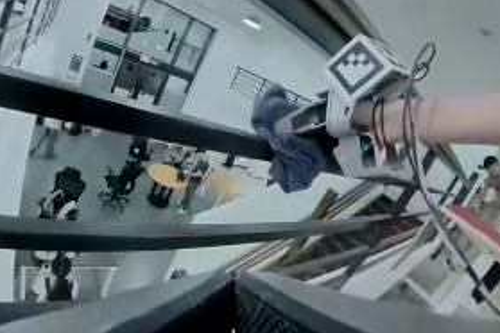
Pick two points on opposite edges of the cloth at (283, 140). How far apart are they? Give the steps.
True size ≈ 15.0 cm
Opposite edges: (258, 97), (309, 185)
Size in pixels = √((309 − 258)² + (185 − 97)²) = 102 px
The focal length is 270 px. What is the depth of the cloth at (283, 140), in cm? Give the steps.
Depth = focal length × true size / size in pixels = 270 × 15.0 / 102 = 39.7 cm
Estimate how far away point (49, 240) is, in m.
0.274
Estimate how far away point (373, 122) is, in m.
0.299
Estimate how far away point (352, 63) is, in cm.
29.8
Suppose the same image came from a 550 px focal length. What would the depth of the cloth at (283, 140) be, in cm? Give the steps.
Depth = focal length × true size / size in pixels = 550 × 15.0 / 102 = 80.9 cm
